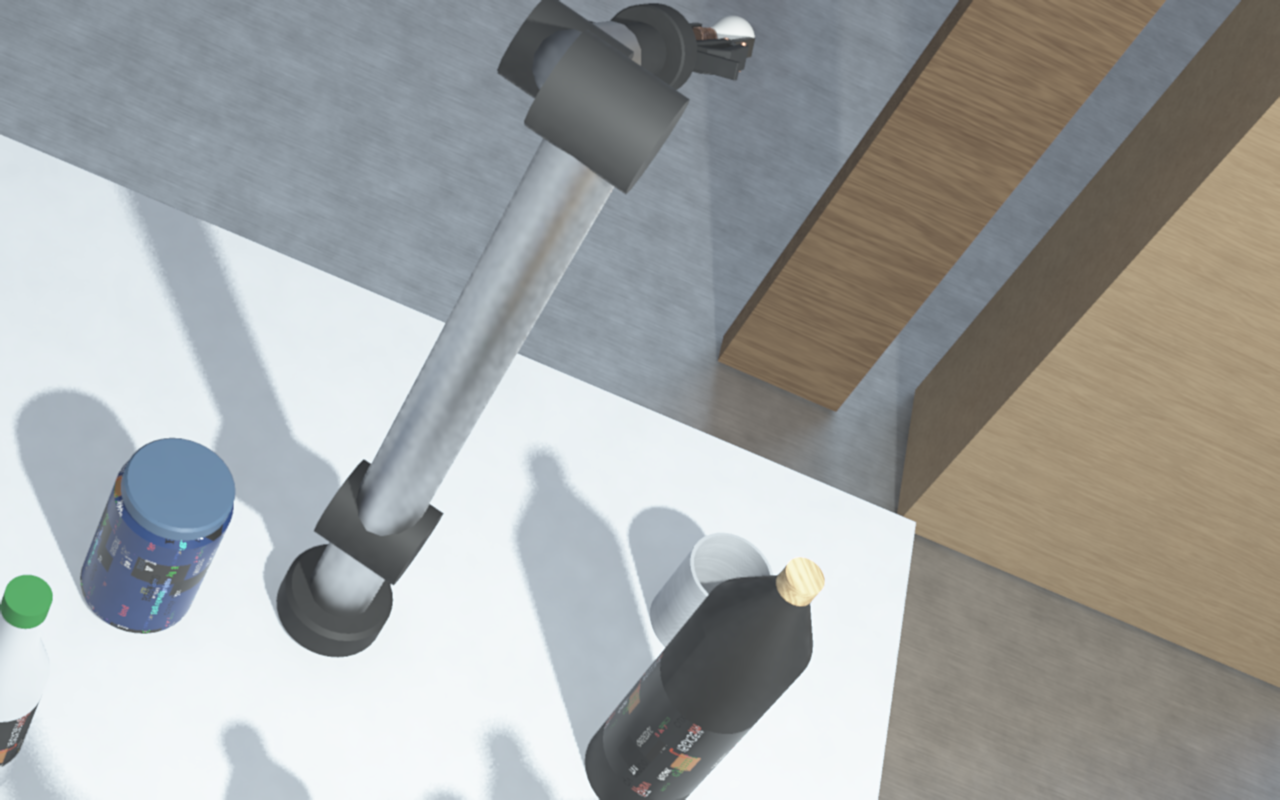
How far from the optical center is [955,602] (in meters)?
3.05

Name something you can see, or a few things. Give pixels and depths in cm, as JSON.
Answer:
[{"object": "jar", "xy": [158, 535], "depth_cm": 157.1}]

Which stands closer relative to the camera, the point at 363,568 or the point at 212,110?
the point at 363,568

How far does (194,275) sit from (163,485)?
0.35m

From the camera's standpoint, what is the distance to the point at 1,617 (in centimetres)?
140.7

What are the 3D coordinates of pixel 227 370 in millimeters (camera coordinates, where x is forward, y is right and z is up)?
(1846, -341, 24)

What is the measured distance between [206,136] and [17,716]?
1.65 metres

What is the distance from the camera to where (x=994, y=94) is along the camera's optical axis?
268.8 cm

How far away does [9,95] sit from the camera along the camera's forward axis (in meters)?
2.92

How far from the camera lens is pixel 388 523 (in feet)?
5.27

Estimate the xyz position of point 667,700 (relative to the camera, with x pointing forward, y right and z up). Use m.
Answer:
(1.640, 0.020, -0.221)

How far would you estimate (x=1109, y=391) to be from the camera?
9.221 ft

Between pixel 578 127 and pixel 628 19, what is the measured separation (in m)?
0.42

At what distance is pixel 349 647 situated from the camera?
5.633 ft

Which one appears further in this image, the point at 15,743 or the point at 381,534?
the point at 381,534

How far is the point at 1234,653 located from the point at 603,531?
1.55 metres

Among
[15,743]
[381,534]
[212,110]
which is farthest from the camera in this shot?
[212,110]

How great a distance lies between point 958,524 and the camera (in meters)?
3.06
